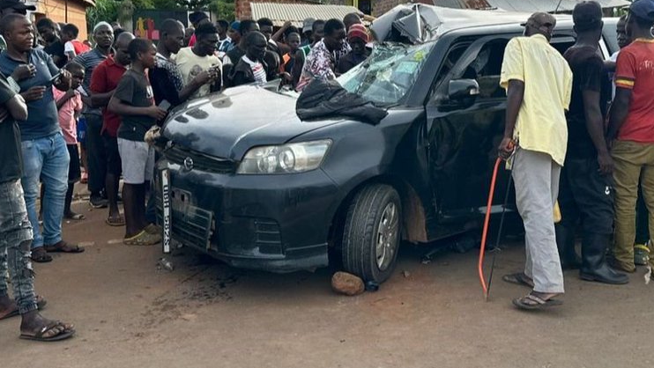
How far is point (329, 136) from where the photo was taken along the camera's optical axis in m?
4.76

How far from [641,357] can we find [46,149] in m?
4.48

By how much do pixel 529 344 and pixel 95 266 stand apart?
345 cm

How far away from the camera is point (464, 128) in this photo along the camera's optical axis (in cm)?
523

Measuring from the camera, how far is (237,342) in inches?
167

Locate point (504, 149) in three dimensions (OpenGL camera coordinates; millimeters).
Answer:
(1151, 226, -4558)

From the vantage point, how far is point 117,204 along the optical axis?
7.24 m

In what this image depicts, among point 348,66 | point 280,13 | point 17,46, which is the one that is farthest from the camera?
point 280,13

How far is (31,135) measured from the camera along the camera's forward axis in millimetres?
5554

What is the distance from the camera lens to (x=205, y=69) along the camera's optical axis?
679 cm

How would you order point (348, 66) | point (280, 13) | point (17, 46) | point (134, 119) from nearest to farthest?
point (17, 46), point (134, 119), point (348, 66), point (280, 13)

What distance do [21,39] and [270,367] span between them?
2803 millimetres

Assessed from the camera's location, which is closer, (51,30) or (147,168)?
(147,168)

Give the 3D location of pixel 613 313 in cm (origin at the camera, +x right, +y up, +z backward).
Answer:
(189, -86, -462)

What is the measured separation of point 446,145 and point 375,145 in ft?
2.04

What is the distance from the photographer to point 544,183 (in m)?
4.61

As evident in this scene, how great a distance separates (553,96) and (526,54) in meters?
0.33

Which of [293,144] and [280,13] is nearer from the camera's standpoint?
[293,144]

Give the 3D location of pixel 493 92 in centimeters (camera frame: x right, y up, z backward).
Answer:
(124, 69, -526)

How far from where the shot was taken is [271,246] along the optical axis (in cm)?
469

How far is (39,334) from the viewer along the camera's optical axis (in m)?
4.30

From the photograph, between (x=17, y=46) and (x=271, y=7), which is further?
(x=271, y=7)

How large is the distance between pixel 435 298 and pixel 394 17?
266cm
